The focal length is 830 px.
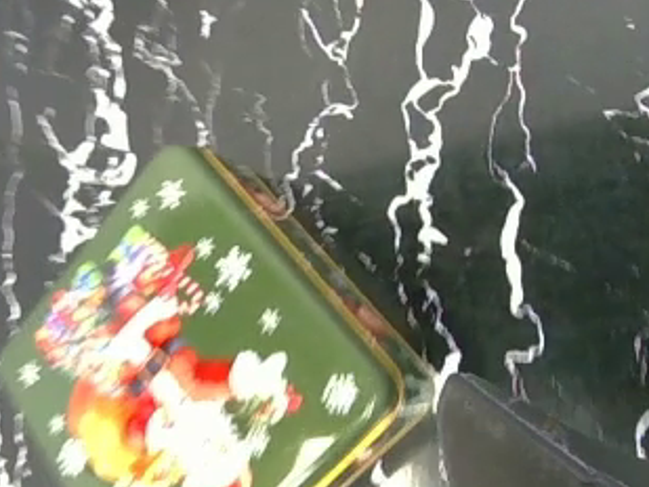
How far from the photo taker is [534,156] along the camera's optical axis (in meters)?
0.381

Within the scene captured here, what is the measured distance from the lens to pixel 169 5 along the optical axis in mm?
490

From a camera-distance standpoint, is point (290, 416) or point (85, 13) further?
point (85, 13)

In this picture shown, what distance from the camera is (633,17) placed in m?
0.372

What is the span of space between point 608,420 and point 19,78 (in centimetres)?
41.7

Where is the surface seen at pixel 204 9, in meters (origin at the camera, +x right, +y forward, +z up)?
(-0.070, 0.477, 0.135)

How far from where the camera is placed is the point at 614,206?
0.364 m

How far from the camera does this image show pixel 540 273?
37.2 cm

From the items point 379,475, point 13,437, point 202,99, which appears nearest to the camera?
point 379,475

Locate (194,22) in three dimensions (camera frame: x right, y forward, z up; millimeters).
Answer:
(-76, 480, 129)

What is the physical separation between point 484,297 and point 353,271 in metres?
0.065

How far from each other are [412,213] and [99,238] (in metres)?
0.155

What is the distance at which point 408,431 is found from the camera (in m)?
0.388

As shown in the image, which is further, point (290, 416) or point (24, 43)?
point (24, 43)

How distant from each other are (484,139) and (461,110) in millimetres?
19

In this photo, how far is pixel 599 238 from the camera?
0.364 meters

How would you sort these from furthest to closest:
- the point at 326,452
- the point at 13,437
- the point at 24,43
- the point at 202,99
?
the point at 24,43 > the point at 13,437 > the point at 202,99 > the point at 326,452

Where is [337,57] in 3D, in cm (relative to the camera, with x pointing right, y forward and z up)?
(0.5, 43.4, 9.5)

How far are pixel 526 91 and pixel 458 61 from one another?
0.118 ft

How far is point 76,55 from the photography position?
52.0 cm

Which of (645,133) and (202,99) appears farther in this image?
(202,99)

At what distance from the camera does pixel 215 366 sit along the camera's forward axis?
0.364 meters
